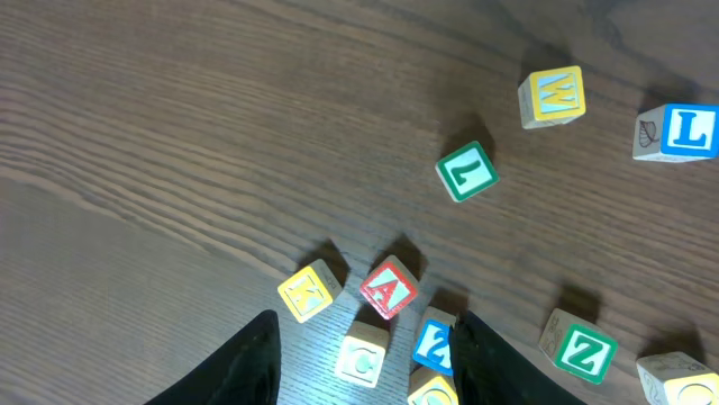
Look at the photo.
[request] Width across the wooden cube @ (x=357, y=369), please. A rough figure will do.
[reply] 3 centimeters
